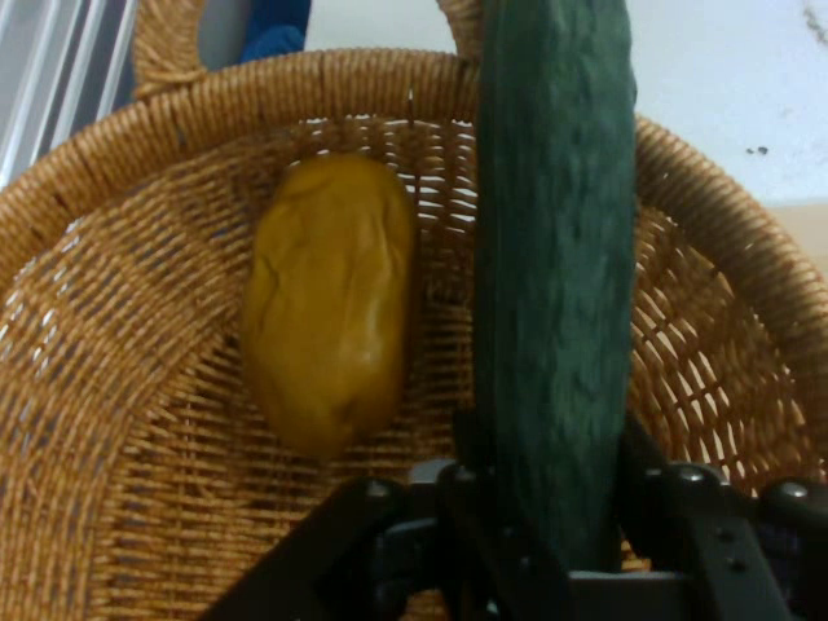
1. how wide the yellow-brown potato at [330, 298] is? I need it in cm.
Best guess: 4.9 cm.
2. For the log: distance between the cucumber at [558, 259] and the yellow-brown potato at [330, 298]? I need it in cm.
Somewhere around 8.6 cm.
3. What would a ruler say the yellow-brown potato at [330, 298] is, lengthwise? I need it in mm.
Maybe 93 mm.
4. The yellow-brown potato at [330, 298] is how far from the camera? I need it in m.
Maybe 0.216 m.
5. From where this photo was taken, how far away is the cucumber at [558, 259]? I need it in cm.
Approximately 14.7 cm.
